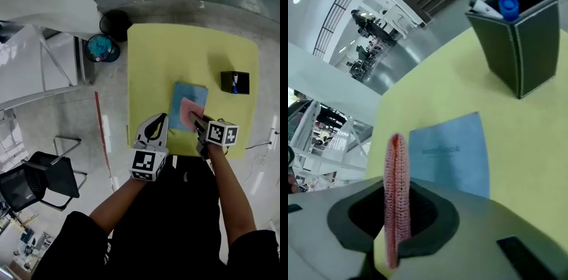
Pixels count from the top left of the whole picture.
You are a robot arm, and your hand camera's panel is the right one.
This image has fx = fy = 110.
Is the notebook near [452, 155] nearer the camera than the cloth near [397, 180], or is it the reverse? the cloth
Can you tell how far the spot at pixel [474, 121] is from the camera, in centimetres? 16.6 centimetres
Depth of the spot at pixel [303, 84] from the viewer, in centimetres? 34.9 centimetres
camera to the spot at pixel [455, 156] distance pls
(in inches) 6.7 inches
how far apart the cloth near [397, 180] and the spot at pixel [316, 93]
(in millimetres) 946 millimetres
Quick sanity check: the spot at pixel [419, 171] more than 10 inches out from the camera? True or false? false
